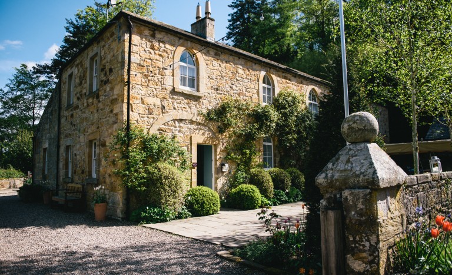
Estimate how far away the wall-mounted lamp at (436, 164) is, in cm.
684.8
